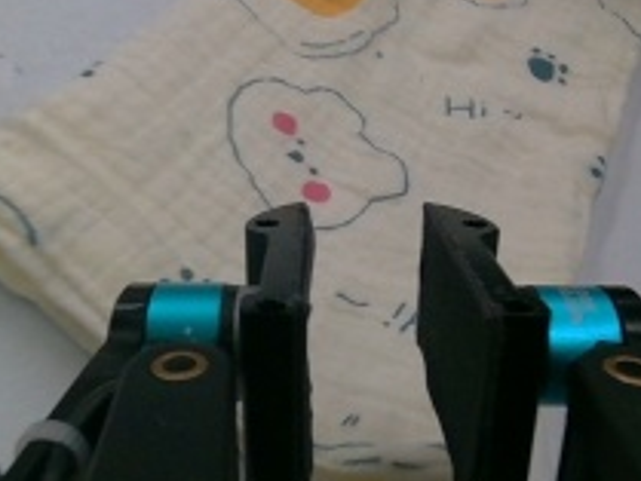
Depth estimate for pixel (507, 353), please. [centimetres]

Approx. 8 centimetres.

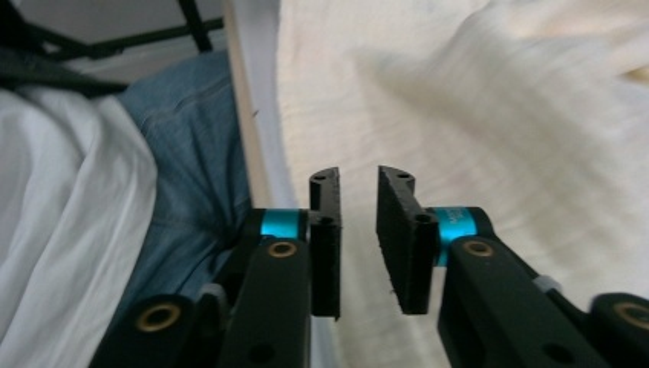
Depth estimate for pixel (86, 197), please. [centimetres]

Approx. 22 centimetres.

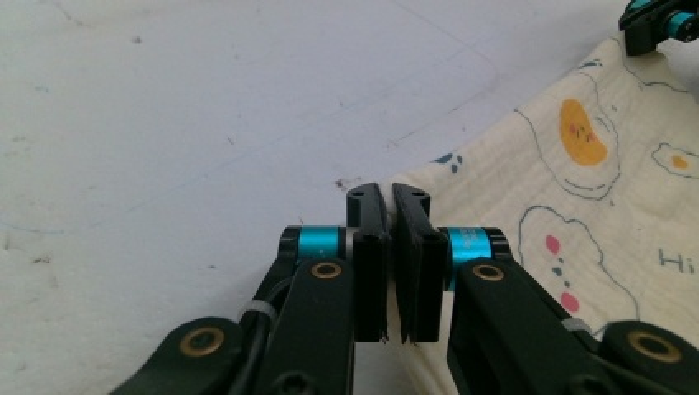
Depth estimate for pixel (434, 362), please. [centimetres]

Approx. 10 centimetres.

